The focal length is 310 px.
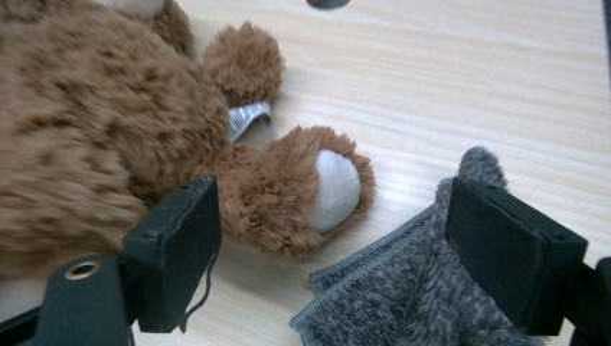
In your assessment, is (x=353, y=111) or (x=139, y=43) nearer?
(x=139, y=43)

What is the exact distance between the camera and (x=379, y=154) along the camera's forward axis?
0.231 meters

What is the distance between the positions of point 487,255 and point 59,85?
18.8cm

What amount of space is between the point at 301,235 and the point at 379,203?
0.216 ft

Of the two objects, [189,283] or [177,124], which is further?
[177,124]

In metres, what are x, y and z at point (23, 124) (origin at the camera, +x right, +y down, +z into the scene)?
(-0.122, -0.021, 0.135)

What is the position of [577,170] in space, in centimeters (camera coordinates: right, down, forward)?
(18.3, -0.1, 20.9)

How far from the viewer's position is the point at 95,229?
0.450ft

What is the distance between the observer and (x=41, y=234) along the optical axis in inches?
5.06

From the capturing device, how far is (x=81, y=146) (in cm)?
14.1

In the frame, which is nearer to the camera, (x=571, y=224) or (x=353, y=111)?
(x=571, y=224)

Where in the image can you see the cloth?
(404, 303)

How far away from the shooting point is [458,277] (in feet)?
0.455

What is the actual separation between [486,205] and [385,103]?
0.187m

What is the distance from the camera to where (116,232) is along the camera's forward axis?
5.19 inches

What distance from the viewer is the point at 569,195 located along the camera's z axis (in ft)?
0.661

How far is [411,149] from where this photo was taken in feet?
0.755

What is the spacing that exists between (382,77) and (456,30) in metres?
0.090
